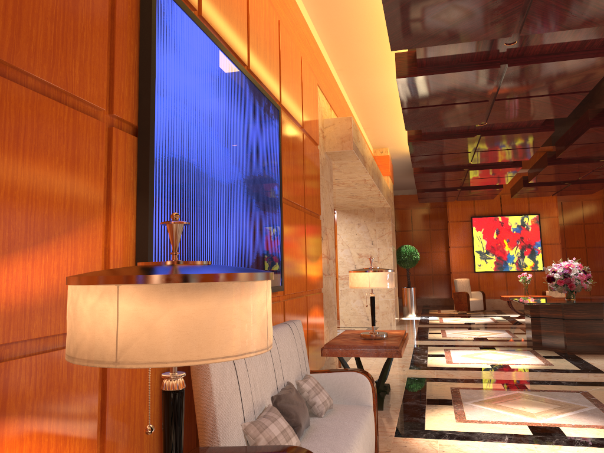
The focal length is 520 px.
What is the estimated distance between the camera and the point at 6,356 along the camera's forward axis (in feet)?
4.86

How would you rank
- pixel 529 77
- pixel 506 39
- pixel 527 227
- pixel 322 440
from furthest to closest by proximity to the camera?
pixel 527 227, pixel 529 77, pixel 506 39, pixel 322 440

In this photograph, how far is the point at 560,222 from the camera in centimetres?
1777

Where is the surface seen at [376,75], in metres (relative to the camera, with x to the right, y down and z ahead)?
(1.12, -1.96, 7.87)

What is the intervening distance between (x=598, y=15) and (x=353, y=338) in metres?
3.57

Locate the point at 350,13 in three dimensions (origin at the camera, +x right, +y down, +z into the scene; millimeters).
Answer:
(554, -2189, 5949)

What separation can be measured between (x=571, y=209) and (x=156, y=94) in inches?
721

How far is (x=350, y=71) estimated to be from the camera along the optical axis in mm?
7668

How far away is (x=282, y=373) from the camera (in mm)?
2982

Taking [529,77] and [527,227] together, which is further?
[527,227]

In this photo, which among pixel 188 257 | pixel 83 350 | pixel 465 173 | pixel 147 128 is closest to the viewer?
pixel 83 350

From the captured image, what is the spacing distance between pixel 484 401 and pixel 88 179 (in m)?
4.49

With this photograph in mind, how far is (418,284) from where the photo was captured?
1863cm

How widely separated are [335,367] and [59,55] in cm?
550

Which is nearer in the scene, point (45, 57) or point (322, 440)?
point (45, 57)

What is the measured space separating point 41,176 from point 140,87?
2.36ft

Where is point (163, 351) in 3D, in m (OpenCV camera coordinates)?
(-0.26, 0.27, 0.97)

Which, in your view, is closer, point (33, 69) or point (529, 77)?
point (33, 69)

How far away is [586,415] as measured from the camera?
4462 mm

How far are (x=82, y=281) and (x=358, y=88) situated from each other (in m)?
7.76

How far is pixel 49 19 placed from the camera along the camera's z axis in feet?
5.56

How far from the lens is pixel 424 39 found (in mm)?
4606

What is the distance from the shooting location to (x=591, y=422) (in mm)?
4275
